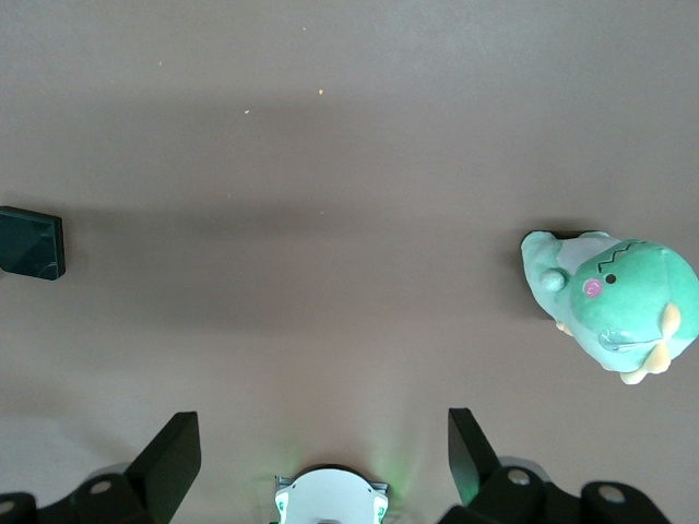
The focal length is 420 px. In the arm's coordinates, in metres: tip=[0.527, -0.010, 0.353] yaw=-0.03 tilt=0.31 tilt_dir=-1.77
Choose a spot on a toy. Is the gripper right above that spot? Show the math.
Toy: pixel (611, 300)
Where the gripper would land: (354, 188)
Offset right in the image ≈ 0.228 m
Offset up in the image ≈ -0.060 m
Image right, in the arm's axes = (cos(yaw), sin(yaw)) = (cos(-0.03), sin(-0.03)) = (1.000, -0.030)
Image up, in the arm's axes = (-sin(yaw), cos(yaw)) = (0.030, 1.000)
Move = offset right × image right + offset up × image up = 0.228 × (1.000, -0.030) + (-0.060) × (0.030, 1.000) = (0.226, -0.067) m
Target = tip + move = (0.527, -0.010) + (0.226, -0.067) = (0.753, -0.077) m
Distance to move = √(0.226² + (-0.067)²) = 0.236 m
Lined up (within 0.02 m)? 0.236 ≥ 0.02, so no
